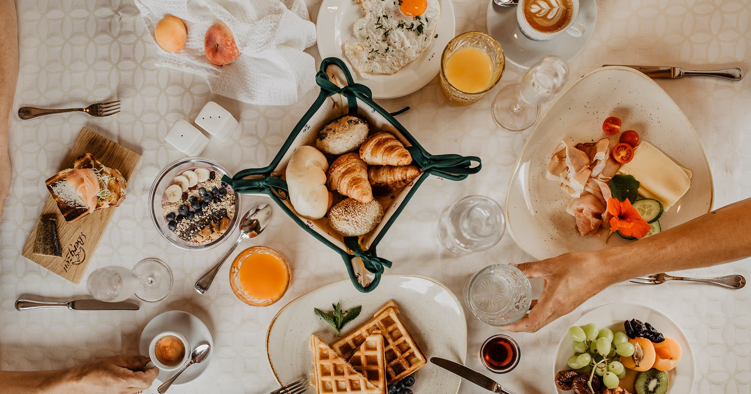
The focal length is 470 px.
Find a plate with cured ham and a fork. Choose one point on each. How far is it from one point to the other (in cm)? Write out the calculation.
Plate with cured ham: pixel (606, 168), depth ≈ 73.6 cm
Fork: pixel (718, 280), depth ≈ 75.5 cm
Gap across the image ≈ 25.8 cm
Depth gap = 75.5 - 73.6 = 1.9 cm
Distance = √(gap across the image² + depth gap²) = √(25.8² + 1.9²) = 25.9 cm
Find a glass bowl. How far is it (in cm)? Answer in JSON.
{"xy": [166, 183], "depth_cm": 77.6}
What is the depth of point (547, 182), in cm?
74.5
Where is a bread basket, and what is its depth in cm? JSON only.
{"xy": [391, 204], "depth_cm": 64.7}
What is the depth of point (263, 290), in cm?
75.2
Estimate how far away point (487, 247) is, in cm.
73.3
